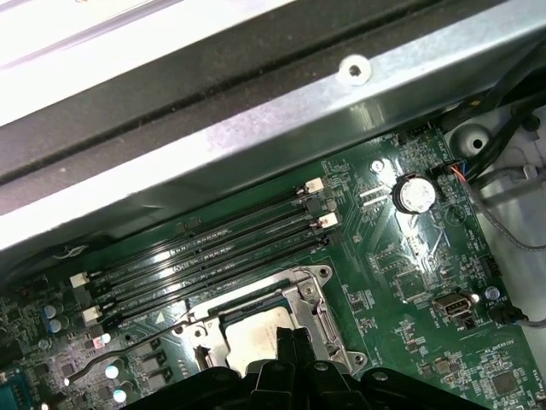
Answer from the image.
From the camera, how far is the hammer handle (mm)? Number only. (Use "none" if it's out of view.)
none
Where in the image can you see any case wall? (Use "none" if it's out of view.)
<256, 120>
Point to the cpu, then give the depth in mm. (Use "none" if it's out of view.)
<246, 341>, 194 mm
